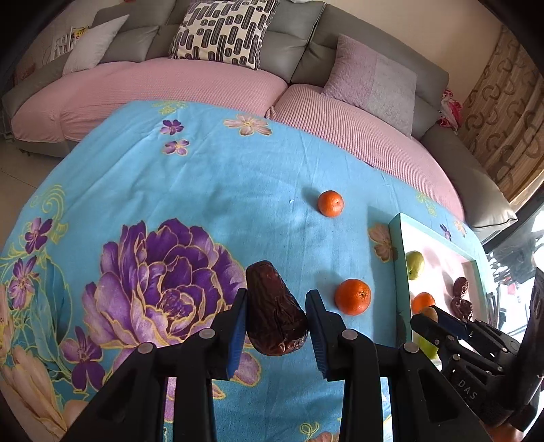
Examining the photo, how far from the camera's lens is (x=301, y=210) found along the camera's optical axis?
0.264 m

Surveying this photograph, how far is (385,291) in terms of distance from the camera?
0.234 m

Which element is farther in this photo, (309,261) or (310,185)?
(310,185)

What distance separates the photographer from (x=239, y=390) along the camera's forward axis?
0.453 ft

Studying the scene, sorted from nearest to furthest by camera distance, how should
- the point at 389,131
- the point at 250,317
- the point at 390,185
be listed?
the point at 250,317, the point at 390,185, the point at 389,131

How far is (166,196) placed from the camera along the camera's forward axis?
0.212 metres

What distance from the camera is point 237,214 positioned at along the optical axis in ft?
0.758

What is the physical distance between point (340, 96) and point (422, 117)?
519mm

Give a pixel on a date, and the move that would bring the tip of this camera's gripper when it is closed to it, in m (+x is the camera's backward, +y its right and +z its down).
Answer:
(275, 309), offset (0.032, 0.000, 0.000)

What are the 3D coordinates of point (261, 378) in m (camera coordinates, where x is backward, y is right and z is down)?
(-0.149, -0.012, 0.118)

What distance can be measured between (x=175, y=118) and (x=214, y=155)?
0.131m

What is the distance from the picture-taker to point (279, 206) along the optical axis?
25.6cm

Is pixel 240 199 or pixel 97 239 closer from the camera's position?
pixel 97 239

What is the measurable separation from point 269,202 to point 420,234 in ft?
0.888

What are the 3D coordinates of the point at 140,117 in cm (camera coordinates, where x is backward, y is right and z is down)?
(-26.9, -24.2, -22.0)

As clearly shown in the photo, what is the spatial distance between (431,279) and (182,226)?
1.209 ft

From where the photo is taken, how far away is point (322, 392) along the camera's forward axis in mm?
152

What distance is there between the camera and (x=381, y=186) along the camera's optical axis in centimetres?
35.8
